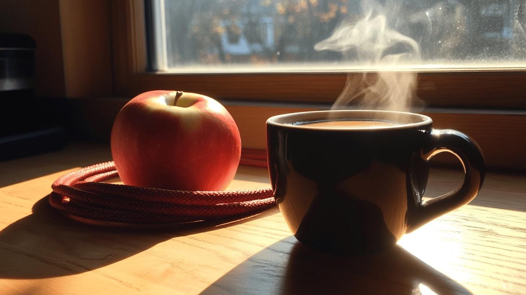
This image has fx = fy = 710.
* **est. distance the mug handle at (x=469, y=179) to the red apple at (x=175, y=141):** 21cm
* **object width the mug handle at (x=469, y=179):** 4cm
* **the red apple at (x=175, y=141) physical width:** 7cm
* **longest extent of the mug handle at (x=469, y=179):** 6cm
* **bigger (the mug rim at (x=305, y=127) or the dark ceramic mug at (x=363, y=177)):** the dark ceramic mug
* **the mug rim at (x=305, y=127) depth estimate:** 37cm
